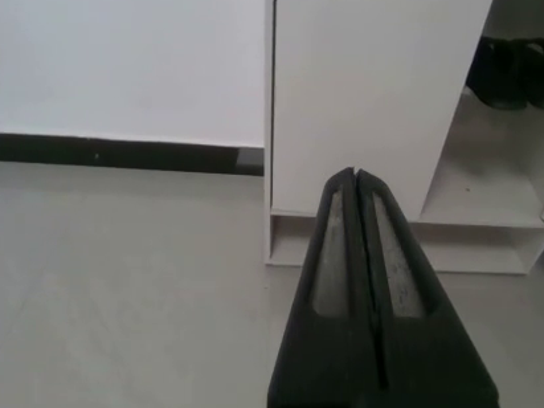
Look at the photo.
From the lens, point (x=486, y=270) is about 72.1 centimetres away.
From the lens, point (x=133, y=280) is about 72.1 centimetres away.
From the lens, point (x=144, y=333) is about 65.5 centimetres away.
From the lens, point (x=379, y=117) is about 51.9 centimetres away.
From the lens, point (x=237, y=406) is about 58.4 centimetres away.
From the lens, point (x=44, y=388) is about 60.9 centimetres away.
